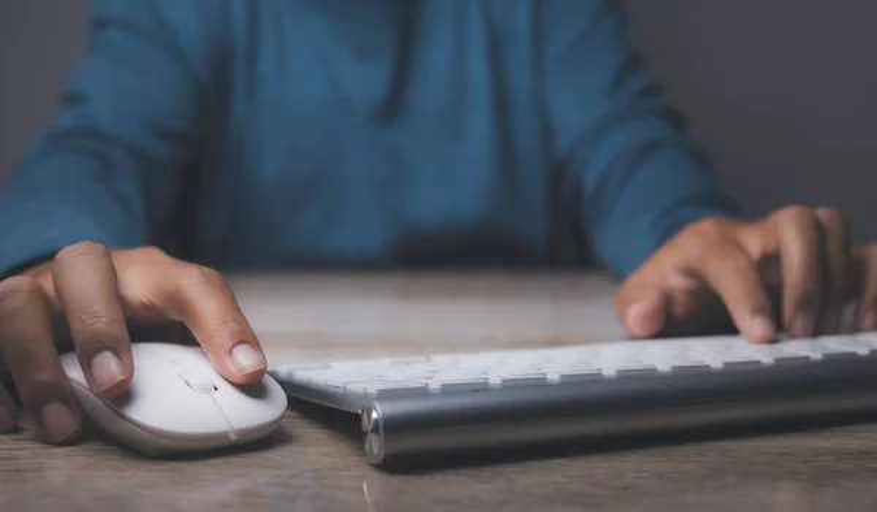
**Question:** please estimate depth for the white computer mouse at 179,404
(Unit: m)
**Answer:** It's roughly 0.560 m from the lens.

